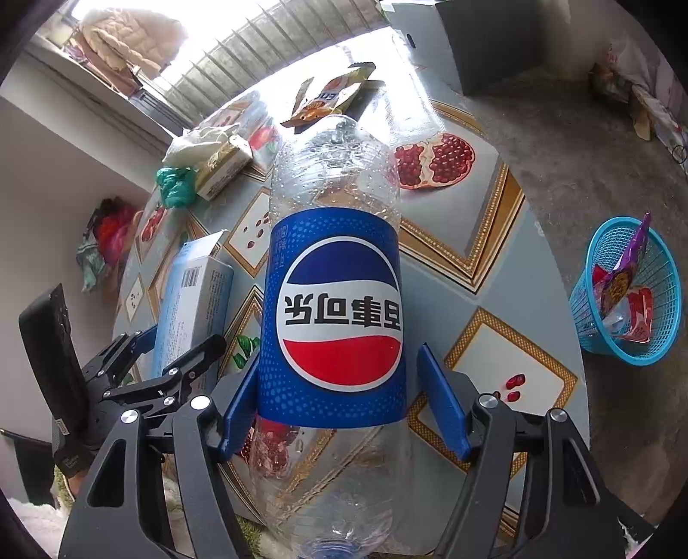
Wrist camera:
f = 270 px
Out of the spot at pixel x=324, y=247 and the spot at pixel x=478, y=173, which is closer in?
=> The spot at pixel x=324, y=247.
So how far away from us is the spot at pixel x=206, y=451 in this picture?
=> About 54 millimetres.
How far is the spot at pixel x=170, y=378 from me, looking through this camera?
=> About 131 millimetres.
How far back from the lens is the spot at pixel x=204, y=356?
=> About 160 millimetres.
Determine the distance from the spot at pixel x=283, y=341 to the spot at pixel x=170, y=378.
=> About 104 millimetres.
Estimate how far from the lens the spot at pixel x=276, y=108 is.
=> About 293 millimetres.
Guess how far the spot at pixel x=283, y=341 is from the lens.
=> About 87 millimetres.
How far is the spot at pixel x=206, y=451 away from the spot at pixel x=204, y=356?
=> About 120 millimetres.
